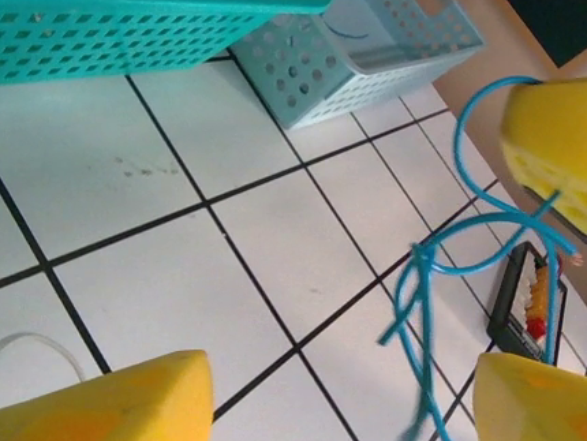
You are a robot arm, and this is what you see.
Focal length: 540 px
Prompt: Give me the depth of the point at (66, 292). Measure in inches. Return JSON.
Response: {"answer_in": 10}

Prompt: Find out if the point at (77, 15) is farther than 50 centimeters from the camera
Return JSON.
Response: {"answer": false}

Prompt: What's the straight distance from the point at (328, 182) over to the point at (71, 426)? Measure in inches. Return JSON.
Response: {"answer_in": 14}

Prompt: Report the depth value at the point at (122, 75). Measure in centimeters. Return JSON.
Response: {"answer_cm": 33}

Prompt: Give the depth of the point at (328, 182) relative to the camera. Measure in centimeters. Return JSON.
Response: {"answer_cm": 41}

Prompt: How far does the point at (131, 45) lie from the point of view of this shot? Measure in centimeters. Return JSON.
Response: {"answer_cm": 29}

